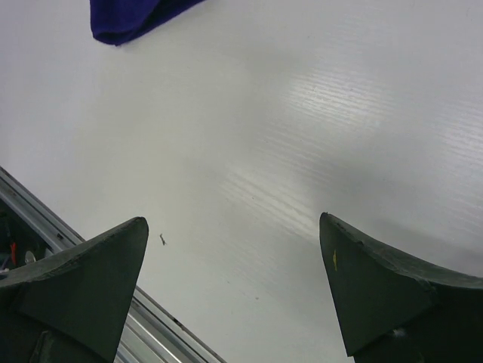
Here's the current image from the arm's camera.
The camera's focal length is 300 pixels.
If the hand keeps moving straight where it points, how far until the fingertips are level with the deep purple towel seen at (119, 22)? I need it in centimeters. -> about 22.9 centimeters
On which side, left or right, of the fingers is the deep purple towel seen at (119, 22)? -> left
